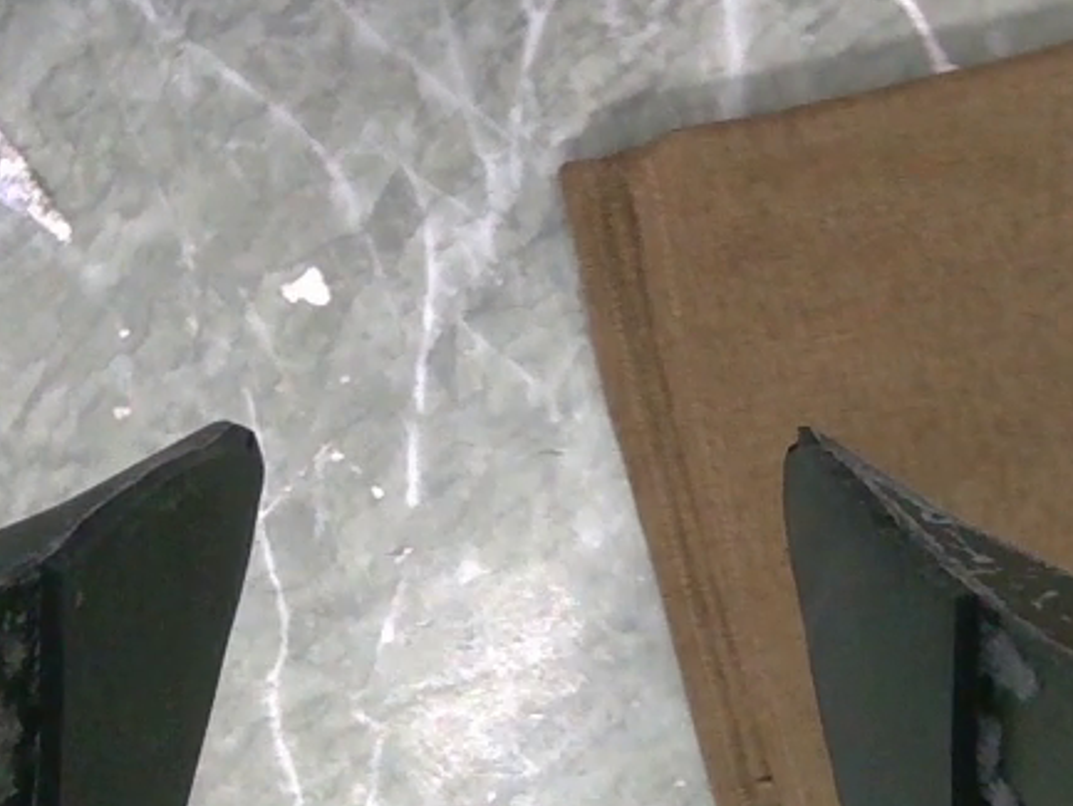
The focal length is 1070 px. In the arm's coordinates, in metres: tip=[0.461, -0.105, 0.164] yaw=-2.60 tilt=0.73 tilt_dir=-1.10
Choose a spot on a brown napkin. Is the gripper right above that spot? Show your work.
Brown napkin: pixel (1069, 269)
Where the gripper would land: (503, 296)
Gap right in the picture ≈ 0.161 m
Gap up in the picture ≈ 0.009 m
Picture right, in the arm's axes = (cos(yaw), sin(yaw)) = (cos(-2.60), sin(-2.60)) = (-0.857, -0.516)
Picture up, in the arm's axes = (-sin(yaw), cos(yaw)) = (0.516, -0.857)
Move = gap right * picture right + gap up * picture up = 0.161 * (-0.857, -0.516) + 0.009 * (0.516, -0.857) = (-0.133, -0.091) m
Target = tip + move = (0.461, -0.105) + (-0.133, -0.091) = (0.328, -0.196) m
Distance to move = sqrt((-0.133)^2 + (-0.091)^2) = 0.161 m
Lined up (within 0.02 m)? 0.161 >= 0.02, so no
